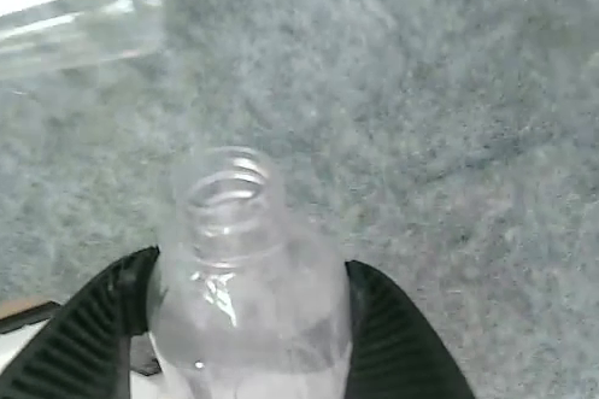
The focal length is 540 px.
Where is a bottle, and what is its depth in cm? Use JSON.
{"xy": [251, 326], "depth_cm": 11.6}
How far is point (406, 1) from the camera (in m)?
0.169
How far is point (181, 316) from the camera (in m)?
0.119
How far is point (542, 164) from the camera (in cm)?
19.3
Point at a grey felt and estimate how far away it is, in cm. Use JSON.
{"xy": [415, 46], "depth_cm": 17.6}
